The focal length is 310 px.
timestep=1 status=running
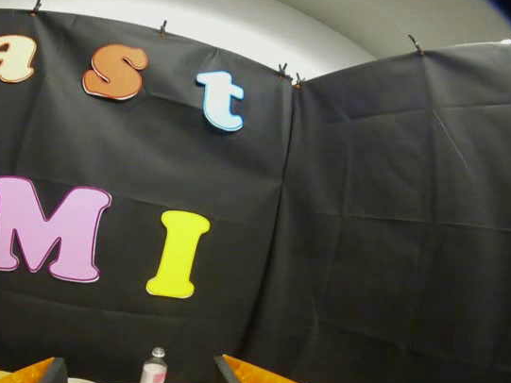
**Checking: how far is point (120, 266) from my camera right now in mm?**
795

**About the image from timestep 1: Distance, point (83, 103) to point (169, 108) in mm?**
294

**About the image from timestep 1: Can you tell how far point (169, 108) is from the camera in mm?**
989

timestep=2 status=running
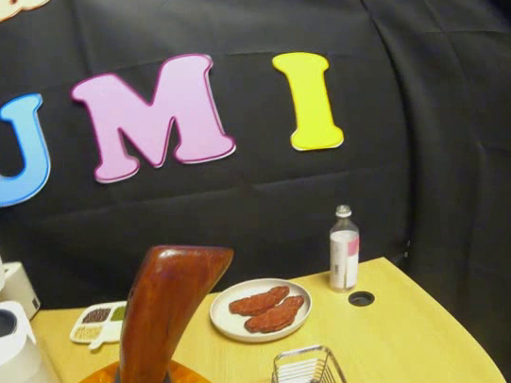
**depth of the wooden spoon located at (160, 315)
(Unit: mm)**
87

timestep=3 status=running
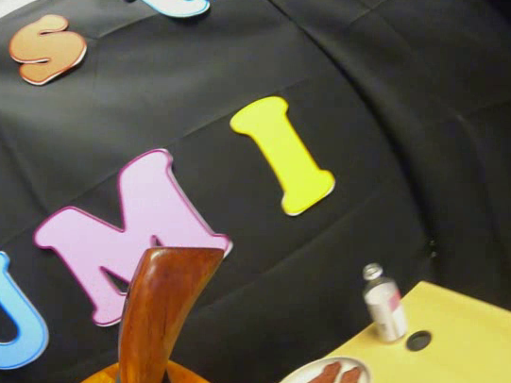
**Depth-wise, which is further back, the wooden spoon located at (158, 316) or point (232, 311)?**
point (232, 311)

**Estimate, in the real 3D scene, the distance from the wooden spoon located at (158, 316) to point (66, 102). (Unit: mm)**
715

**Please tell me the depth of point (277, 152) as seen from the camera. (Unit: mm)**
729

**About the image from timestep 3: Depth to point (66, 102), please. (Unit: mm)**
597

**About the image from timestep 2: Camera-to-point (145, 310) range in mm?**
86

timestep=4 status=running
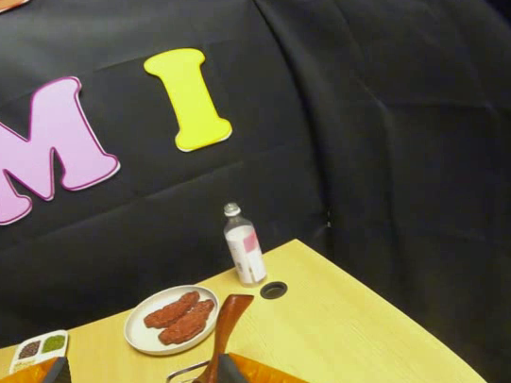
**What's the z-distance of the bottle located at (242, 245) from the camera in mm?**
575

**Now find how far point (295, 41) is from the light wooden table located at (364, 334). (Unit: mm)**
867

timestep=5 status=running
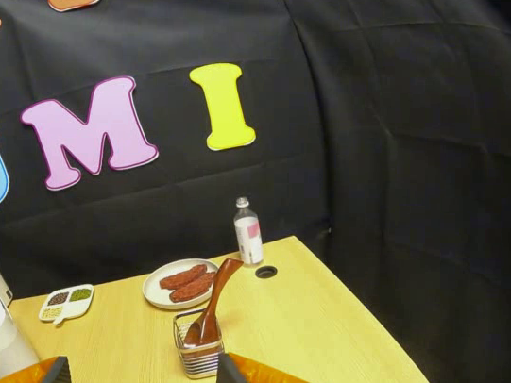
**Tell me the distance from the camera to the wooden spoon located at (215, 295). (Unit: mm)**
476

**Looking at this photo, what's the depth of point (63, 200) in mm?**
771

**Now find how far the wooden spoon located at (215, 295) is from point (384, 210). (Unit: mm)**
714

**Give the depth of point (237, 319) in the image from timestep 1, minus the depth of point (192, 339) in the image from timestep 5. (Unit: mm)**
565

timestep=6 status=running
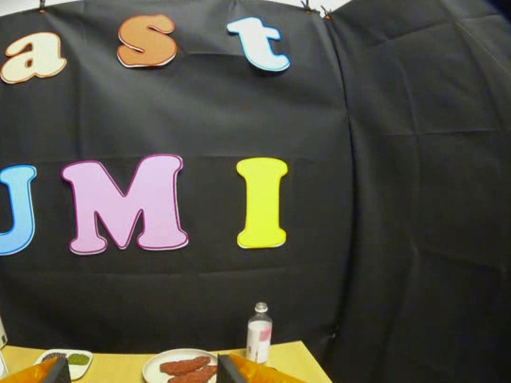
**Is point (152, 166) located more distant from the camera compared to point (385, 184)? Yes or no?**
no

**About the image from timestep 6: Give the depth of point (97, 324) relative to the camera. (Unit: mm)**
754

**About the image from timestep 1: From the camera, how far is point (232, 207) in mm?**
1054

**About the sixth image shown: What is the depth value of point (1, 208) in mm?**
669

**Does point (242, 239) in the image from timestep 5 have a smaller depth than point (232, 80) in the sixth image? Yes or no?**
yes

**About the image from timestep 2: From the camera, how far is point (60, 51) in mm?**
603

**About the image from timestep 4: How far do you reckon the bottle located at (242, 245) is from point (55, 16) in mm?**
809

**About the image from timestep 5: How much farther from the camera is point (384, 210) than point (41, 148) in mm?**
239

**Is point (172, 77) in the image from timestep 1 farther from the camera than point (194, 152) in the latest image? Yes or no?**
yes

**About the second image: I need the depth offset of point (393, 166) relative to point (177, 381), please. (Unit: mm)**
798

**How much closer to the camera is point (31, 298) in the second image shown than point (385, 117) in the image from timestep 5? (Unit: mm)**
290

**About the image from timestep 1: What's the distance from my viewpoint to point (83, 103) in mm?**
811

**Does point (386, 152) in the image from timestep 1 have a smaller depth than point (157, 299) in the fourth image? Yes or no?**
no

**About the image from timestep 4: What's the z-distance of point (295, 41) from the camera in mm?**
839

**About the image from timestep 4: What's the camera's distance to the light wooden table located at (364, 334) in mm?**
412

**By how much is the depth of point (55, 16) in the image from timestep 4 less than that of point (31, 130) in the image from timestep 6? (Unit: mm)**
170

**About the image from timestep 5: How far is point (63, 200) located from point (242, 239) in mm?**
545

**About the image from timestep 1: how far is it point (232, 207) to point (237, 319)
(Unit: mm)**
452

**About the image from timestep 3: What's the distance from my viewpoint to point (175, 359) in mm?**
574

